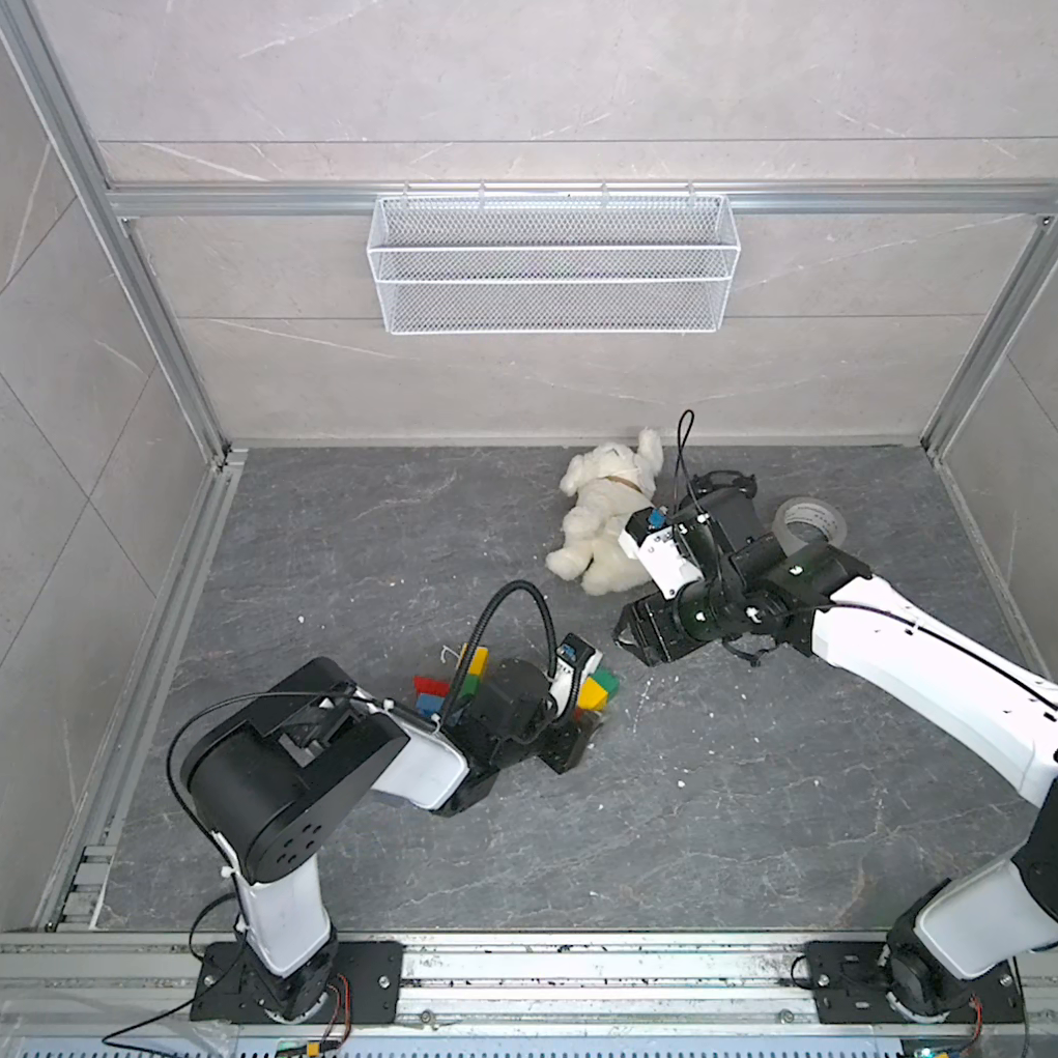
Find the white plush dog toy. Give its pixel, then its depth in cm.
(604, 480), 107.2 cm
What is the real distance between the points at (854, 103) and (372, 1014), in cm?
109.7
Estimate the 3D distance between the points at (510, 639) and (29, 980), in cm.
61.7
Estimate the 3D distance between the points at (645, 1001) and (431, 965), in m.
0.216
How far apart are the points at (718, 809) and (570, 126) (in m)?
0.808
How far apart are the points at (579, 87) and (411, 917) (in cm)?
92.2
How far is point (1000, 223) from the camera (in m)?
0.980
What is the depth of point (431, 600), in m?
1.047
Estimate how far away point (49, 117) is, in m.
0.842
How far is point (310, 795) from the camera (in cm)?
48.6
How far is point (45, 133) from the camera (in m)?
0.851
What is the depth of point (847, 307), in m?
1.078
